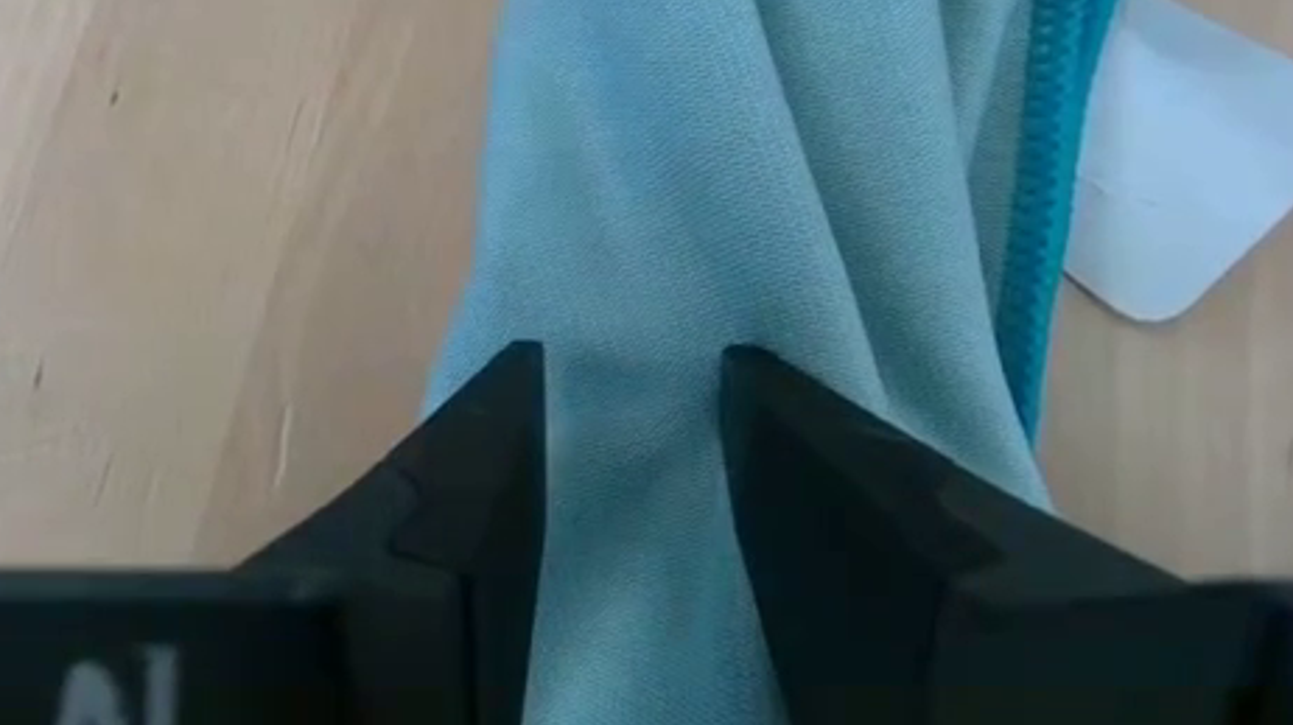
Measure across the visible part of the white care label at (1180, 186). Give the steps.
Real size ≈ 4.2 cm
Edge pixels: (1118, 309), (1255, 42)
Size in the image = √((1255 − 1118)² + (309 − 42)²) = 300 px
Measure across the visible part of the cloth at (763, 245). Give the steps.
Real size ≈ 7.1 cm
Edge pixels: (480, 230), (1000, 259)
Size in the image = √((1000 − 480)² + (259 − 230)²) = 521 px
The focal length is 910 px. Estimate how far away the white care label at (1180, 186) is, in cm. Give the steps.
Distance = focal length × real size ÷ size in the image = 910 × 4.2 ÷ 300 = 12.7 cm
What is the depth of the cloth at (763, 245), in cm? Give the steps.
Distance = focal length × real size ÷ size in the image = 910 × 7.1 ÷ 521 = 12.4 cm
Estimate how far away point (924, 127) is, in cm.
11.8
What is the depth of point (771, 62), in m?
0.121
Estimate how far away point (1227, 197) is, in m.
0.120
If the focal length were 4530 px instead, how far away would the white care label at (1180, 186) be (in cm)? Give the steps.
Distance = focal length × real size ÷ size in the image = 4530 × 4.2 ÷ 300 = 63.4 cm
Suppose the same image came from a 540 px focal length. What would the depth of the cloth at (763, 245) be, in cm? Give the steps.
Distance = focal length × real size ÷ size in the image = 540 × 7.1 ÷ 521 = 7.4 cm
